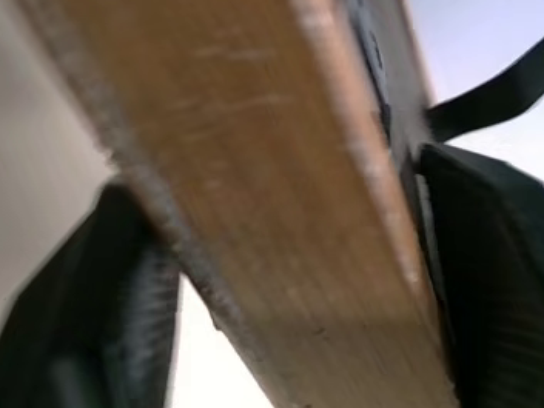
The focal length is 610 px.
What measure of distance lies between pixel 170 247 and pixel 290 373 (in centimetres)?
2.3

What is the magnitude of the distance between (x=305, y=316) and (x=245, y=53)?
0.03 metres

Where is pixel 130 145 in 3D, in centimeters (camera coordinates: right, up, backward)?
(-1.5, 0.6, -6.3)

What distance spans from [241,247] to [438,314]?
0.03 m

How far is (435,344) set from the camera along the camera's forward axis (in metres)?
0.07

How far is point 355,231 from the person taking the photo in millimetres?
64

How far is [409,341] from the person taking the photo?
7.2 cm

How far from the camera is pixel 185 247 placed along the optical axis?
0.07 meters

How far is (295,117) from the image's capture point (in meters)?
0.06

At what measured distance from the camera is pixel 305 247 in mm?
65

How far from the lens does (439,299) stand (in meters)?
0.08

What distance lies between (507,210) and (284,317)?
28 millimetres

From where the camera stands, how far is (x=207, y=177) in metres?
0.06

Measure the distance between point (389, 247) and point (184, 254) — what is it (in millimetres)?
24

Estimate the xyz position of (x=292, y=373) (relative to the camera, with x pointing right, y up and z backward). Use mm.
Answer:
(3, -21, -79)

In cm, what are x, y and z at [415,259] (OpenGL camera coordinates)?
(1.6, -0.6, -6.7)

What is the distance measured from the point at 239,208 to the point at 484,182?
0.03 metres

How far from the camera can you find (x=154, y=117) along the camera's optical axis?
0.199 feet
